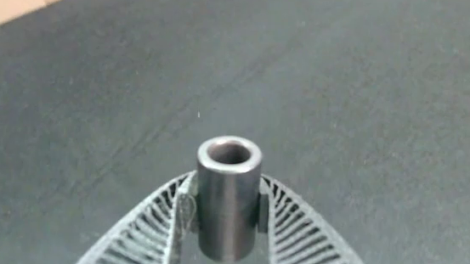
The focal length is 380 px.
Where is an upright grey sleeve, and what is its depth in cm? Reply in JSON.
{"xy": [225, 184], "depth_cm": 11.2}
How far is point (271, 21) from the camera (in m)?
0.347
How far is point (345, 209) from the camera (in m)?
0.234
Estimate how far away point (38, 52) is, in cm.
32.1
